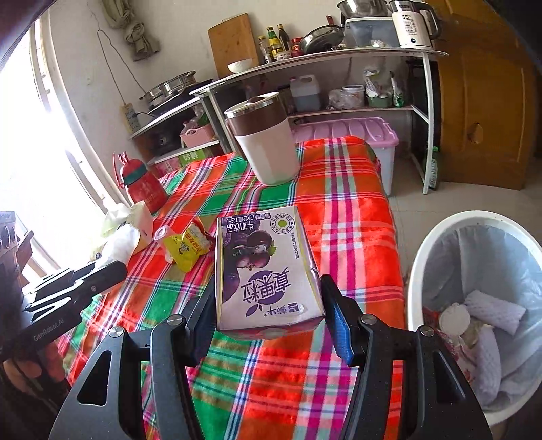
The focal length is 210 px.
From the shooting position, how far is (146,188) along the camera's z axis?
0.385 m

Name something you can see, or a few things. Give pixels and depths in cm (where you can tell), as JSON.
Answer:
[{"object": "purple milk carton", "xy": [264, 267], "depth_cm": 10.5}, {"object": "white trash bin", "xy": [484, 298]}]

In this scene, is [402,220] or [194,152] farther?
[194,152]

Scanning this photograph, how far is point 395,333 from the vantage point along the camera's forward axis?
0.222 ft

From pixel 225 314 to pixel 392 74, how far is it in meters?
1.233

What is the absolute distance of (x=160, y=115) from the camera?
38.72 inches

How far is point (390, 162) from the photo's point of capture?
0.762 metres

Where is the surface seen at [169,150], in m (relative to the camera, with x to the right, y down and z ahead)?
(-0.681, -0.531, 1.236)

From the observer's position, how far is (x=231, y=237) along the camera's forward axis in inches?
4.59

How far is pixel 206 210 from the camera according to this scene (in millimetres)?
337

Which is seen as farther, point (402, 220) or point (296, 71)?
point (296, 71)

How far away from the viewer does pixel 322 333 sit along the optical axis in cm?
14.9

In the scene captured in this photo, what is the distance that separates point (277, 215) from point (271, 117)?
0.193m

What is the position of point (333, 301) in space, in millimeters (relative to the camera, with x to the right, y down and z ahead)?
(30, 34, 90)

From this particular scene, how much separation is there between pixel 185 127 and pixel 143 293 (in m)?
1.097

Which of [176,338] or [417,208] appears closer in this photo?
[176,338]

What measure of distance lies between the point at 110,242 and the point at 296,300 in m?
0.179

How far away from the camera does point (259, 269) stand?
10.4 centimetres
